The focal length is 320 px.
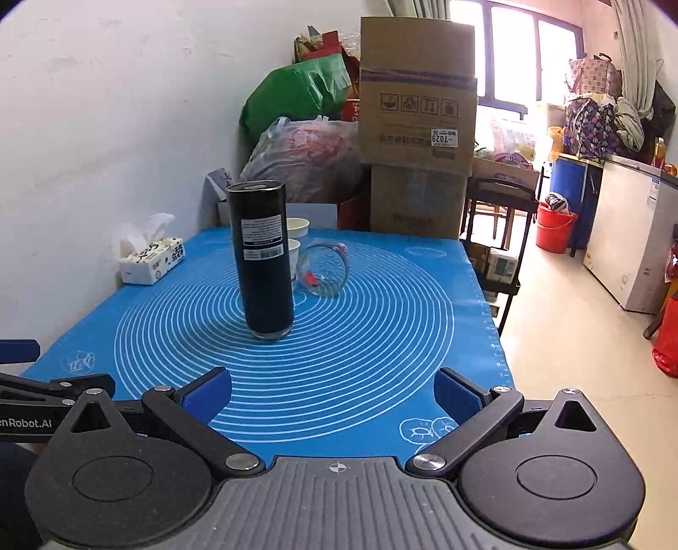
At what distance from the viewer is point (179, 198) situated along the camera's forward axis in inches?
28.63

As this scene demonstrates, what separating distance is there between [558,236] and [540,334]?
1.250 m

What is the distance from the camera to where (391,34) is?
52.1 cm

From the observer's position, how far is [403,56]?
0.543 metres

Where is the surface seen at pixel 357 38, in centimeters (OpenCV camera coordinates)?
(8.0, -122.8, 113.2)

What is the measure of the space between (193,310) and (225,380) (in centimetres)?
40.8

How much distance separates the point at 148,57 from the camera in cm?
46.3

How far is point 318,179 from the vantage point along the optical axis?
2.704 ft

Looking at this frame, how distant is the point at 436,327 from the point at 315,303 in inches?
7.52

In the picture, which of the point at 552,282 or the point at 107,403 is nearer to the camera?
the point at 107,403

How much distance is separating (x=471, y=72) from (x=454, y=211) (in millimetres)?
369

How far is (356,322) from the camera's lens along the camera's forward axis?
18.04 inches

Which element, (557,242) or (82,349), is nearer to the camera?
(82,349)

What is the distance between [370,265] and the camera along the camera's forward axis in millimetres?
633

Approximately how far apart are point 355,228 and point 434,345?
55.4cm

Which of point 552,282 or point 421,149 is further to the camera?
point 552,282

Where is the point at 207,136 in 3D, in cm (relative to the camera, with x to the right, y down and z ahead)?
(-38.8, -46.8, 77.8)

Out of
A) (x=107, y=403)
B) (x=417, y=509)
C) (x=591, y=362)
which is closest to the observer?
(x=417, y=509)

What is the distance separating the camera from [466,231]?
86.1 cm

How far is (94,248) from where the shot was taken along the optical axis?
0.485 meters

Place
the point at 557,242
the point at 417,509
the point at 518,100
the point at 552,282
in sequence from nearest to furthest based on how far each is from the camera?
1. the point at 417,509
2. the point at 552,282
3. the point at 557,242
4. the point at 518,100

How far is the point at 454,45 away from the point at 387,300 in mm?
580

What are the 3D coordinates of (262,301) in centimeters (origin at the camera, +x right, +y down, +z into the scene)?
(-9.6, 0.5, 38.7)
